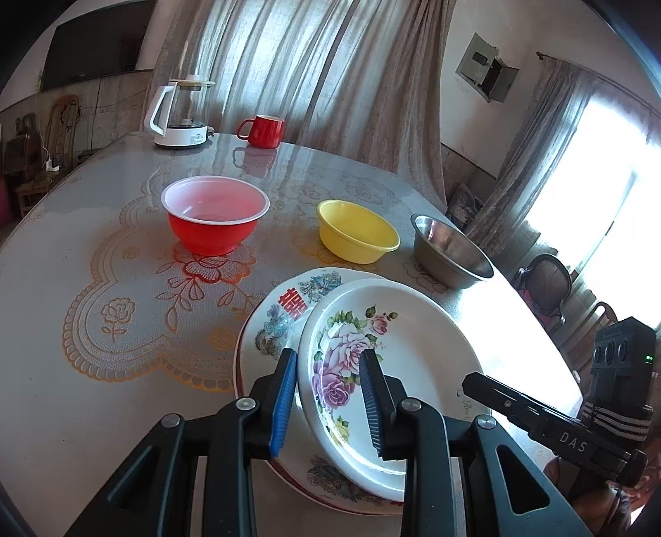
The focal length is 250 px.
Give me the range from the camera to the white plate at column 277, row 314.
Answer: 6.6 inches
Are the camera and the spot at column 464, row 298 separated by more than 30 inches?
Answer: no
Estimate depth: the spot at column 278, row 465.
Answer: 3.8 inches
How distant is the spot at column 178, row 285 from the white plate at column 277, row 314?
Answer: 4.2 inches
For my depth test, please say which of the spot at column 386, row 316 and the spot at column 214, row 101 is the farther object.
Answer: the spot at column 214, row 101
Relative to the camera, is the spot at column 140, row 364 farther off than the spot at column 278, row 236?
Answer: no
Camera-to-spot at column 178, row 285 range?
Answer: 7.8 inches
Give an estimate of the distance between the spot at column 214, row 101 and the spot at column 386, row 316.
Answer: 71.3 inches
